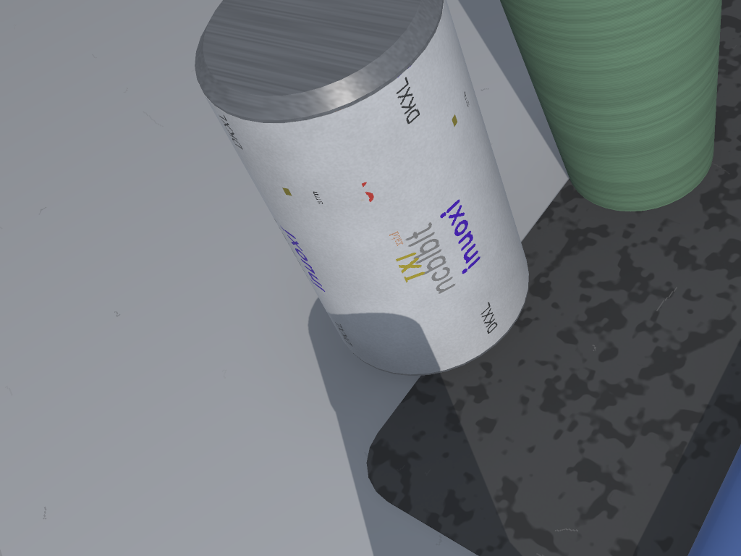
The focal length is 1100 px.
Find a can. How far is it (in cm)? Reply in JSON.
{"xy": [373, 170], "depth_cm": 27.3}
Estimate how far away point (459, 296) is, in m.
0.318
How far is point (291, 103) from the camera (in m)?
0.258
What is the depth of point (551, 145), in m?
0.392
